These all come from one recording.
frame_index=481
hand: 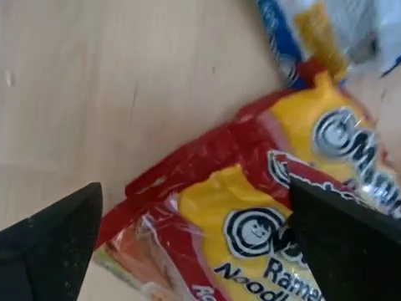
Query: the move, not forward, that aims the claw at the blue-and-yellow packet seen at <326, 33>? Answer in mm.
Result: Right by 61 millimeters / up by 63 millimeters
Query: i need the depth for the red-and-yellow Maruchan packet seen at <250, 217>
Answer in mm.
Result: 103 millimeters
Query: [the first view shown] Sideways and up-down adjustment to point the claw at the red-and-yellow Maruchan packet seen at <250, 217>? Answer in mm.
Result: Right by 22 millimeters / down by 4 millimeters
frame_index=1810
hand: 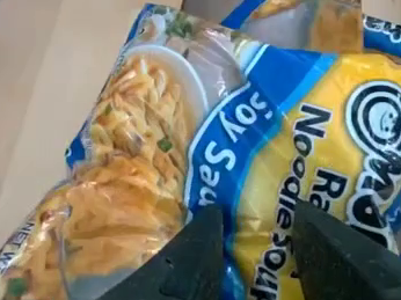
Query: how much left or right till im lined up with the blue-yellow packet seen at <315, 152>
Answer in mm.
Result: Right by 16 millimeters
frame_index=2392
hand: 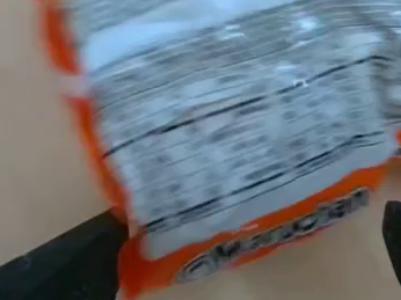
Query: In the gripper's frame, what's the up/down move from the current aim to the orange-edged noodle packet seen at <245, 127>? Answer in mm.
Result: Up by 31 millimeters
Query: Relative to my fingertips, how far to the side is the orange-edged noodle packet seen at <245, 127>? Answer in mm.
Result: Left by 4 millimeters
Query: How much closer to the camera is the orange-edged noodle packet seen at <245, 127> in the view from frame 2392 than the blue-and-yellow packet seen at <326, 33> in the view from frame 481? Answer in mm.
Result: 28 millimeters
